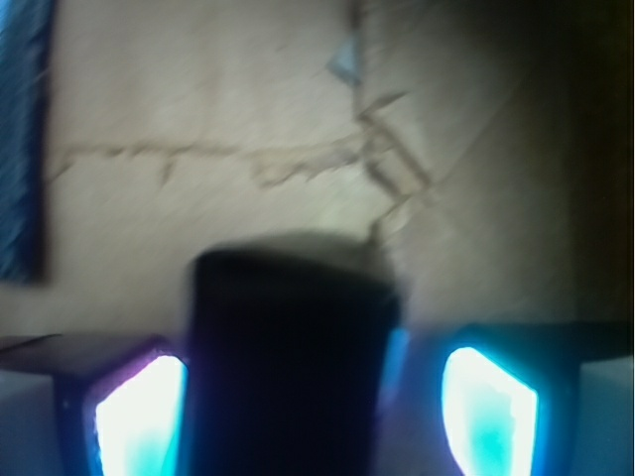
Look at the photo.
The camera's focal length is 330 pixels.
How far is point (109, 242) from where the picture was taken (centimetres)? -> It's roughly 6.7 cm from the lens.
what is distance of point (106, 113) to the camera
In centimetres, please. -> About 6.6 cm.
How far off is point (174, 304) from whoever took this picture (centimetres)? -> I'd estimate 6.9 cm.
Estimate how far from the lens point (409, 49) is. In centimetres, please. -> 7.2 cm, roughly.
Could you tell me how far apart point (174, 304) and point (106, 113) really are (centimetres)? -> That's roughly 4.3 cm.
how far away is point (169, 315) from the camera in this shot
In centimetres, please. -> 6.9 cm.
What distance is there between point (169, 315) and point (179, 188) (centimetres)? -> Around 2.7 cm, point to point.
